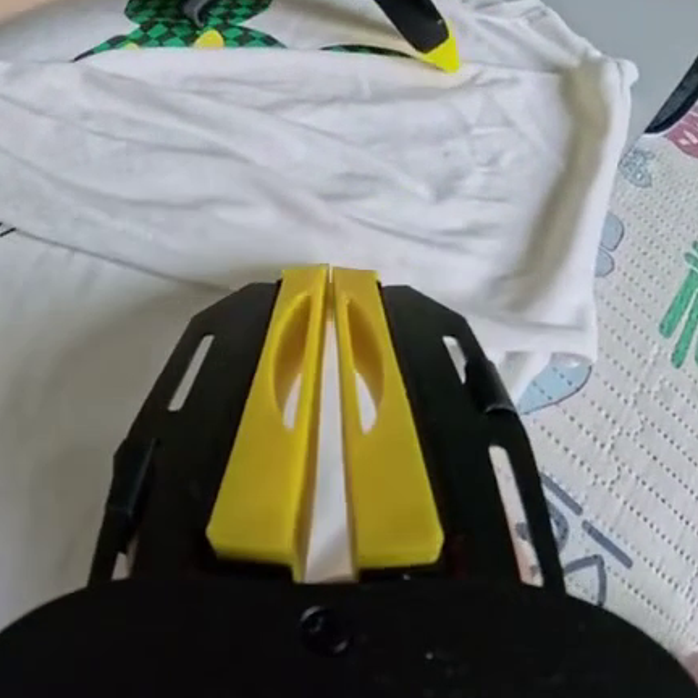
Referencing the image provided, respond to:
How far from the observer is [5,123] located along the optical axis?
22.1cm

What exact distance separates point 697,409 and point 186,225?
295 millimetres

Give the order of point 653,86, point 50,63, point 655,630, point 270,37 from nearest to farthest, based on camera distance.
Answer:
point 655,630
point 50,63
point 270,37
point 653,86

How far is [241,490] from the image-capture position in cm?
6.9

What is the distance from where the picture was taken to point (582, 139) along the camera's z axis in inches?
10.56

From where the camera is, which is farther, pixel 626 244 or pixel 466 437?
pixel 626 244

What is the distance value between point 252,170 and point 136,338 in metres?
0.111

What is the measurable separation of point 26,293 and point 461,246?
219mm

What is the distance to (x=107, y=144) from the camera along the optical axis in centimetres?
22.4

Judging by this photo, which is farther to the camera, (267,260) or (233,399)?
(267,260)

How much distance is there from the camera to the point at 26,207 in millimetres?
203

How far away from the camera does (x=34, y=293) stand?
0.186 meters

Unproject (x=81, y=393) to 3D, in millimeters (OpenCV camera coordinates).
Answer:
(-111, 22, 171)

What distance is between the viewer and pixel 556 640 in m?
0.048

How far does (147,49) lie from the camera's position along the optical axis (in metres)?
0.257

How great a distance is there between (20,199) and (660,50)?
66.3 centimetres

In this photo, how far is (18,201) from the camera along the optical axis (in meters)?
0.204

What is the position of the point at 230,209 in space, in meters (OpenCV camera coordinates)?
(-0.061, -0.070, 0.217)

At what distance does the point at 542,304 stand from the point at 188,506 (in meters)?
0.192

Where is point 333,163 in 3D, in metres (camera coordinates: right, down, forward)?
(-0.008, -0.102, 0.237)

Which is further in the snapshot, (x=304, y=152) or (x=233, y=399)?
(x=304, y=152)

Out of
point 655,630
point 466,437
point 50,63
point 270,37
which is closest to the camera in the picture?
point 466,437

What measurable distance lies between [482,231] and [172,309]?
0.161m
